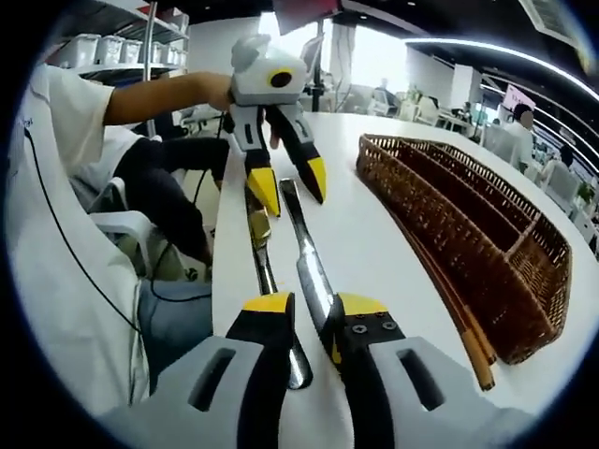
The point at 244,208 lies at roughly 20 cm from the camera.
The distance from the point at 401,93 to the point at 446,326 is 432 cm.
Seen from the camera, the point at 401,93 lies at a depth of 322 cm.
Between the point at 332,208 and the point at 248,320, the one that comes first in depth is the point at 248,320.
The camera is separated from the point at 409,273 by 15 cm.
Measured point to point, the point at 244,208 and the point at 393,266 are 16 cm apart.
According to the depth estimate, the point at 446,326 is 10 cm from the camera.
